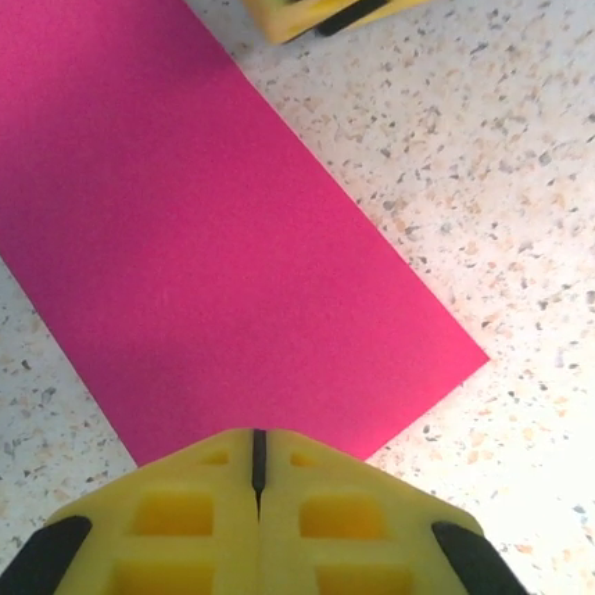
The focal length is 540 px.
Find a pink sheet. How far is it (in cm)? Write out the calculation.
Location: (208, 279)
Edge pixels: (52, 331), (288, 129)
Size in pixels = sqrt((288 - 52)^2 + (331 - 129)^2) = 311 px
Real size ≈ 9.7 cm
Depth = focal length * real size / size in pixels = 540 * 9.7 / 311 = 16.8 cm
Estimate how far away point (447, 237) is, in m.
0.155
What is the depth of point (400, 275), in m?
0.155
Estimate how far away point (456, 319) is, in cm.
15.2
